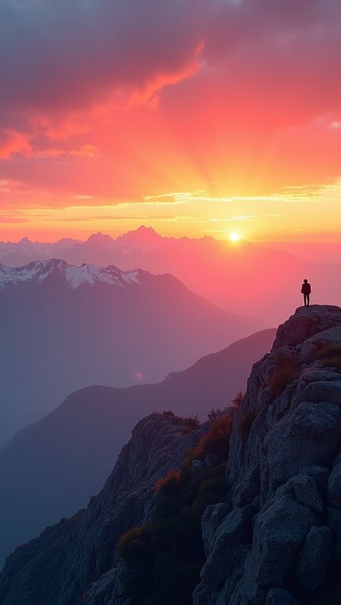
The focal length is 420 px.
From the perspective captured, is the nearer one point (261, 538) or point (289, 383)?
point (261, 538)

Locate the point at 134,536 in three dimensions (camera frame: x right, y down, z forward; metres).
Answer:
(-2.15, 14.16, 25.66)

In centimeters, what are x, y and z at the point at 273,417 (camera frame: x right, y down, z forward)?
(500, 560, 2072)

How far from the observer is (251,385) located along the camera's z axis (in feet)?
91.2

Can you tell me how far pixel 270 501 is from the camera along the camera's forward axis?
600 inches

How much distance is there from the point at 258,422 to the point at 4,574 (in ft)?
197

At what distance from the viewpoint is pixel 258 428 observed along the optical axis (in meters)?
22.4

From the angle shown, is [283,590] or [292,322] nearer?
[283,590]

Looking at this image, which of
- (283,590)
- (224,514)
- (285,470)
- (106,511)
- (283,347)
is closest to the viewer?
(283,590)

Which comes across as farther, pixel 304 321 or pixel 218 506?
pixel 304 321

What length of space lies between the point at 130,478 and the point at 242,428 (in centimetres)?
3460

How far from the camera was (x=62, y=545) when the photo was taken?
56719 mm

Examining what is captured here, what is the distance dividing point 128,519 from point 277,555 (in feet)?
102

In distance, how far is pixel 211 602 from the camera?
1653cm

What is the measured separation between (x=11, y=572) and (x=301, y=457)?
6345cm

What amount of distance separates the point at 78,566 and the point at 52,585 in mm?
9731

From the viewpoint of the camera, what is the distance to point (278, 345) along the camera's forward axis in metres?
30.0

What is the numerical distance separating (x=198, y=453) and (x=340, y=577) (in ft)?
63.7

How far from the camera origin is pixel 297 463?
618 inches

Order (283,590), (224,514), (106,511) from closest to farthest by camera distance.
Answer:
(283,590) < (224,514) < (106,511)

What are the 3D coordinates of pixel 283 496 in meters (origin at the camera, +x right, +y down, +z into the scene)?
(3.79, 6.53, 14.30)

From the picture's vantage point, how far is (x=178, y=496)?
91.4 feet

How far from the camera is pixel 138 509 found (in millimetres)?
39750
